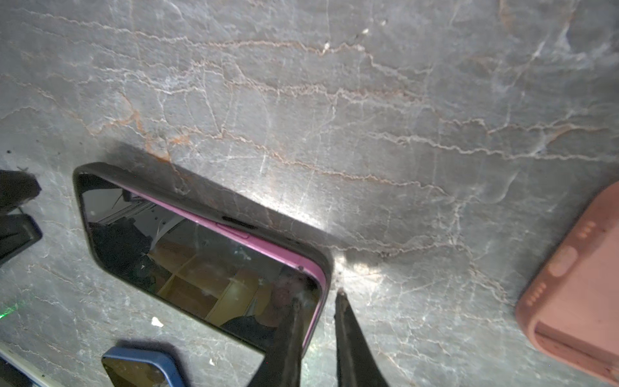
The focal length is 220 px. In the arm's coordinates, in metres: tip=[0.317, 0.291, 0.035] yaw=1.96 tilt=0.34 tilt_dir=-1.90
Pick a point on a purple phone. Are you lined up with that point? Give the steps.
Purple phone: at (230, 272)
Spot straight below the gripper: (322, 288)
Error right in the picture ≈ -0.053 m
Error up in the picture ≈ -0.002 m
Picture right, in the arm's axes = (cos(yaw), sin(yaw)) = (cos(1.96), sin(1.96)) = (-0.379, 0.925)
Picture up, in the arm's axes = (-sin(yaw), cos(yaw)) = (-0.925, -0.379)
Move = error right × picture right + error up × picture up = -0.053 × (-0.379, 0.925) + (-0.002) × (-0.925, -0.379) = (0.022, -0.048) m
Goal = tip + move = (0.317, 0.291) + (0.022, -0.048) = (0.339, 0.243) m
Distance to move = √(0.022² + (-0.048)²) = 0.053 m
Lined up (within 0.02 m)? 0.053 ≥ 0.02, so no
